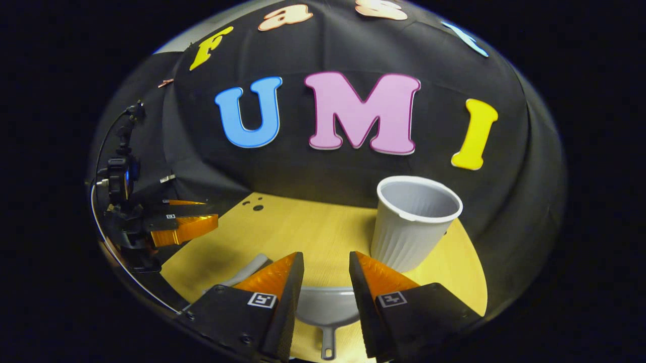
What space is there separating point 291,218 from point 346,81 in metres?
0.598

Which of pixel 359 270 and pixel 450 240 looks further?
pixel 450 240

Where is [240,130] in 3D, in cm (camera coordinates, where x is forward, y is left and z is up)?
(56.1, 33.9, 25.6)

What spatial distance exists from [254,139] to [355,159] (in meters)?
0.405

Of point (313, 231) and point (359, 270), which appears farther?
point (313, 231)

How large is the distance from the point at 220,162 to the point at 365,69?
70.7 cm

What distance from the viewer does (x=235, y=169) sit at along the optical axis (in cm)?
66.7

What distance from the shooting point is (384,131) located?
46.6 cm

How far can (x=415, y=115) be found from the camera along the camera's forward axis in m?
0.398

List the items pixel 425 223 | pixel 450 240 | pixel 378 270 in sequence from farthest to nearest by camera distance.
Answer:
pixel 450 240 > pixel 425 223 > pixel 378 270

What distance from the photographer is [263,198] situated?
2.579ft

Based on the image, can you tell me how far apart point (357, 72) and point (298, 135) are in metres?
0.322

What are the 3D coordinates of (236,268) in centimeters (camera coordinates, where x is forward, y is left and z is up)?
(37.4, 26.2, -28.4)

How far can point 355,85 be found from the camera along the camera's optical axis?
391mm

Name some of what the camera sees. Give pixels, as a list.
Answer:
- grey dustpan (325, 308)
- ribbed grey garbage bin (412, 222)

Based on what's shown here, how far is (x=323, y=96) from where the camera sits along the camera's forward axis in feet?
1.434

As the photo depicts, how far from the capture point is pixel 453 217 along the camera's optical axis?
0.721 ft

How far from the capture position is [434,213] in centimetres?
36.3
